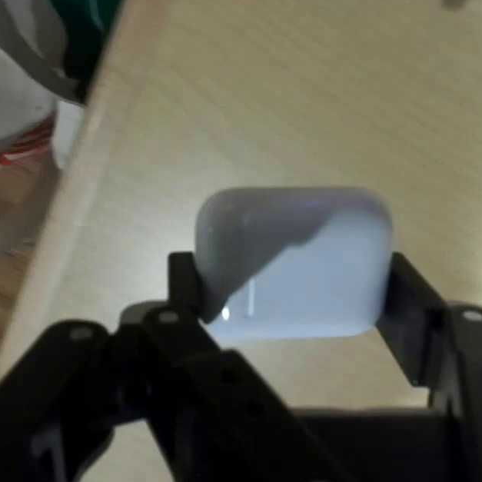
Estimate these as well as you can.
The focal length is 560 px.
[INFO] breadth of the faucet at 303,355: no faucet in view
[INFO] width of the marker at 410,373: no marker visible
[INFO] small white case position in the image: 299,264
